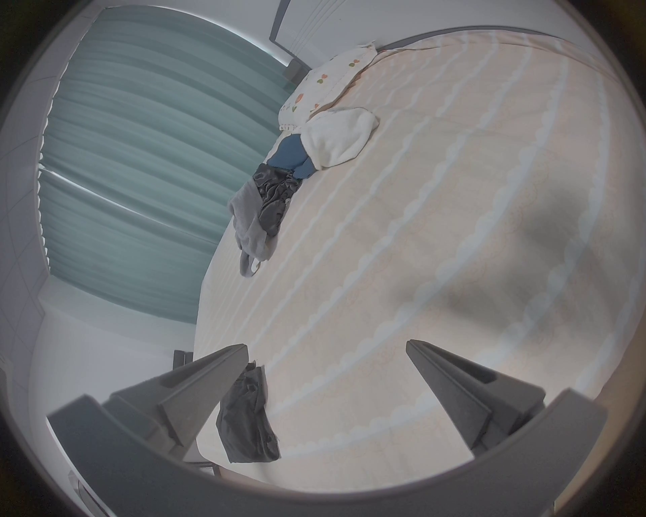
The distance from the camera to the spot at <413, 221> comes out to 17.2 centimeters.
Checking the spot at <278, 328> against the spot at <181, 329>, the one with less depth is the spot at <278, 328>.
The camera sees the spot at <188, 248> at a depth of 152.4 centimeters.
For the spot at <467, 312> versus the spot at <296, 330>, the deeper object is the spot at <296, 330>.
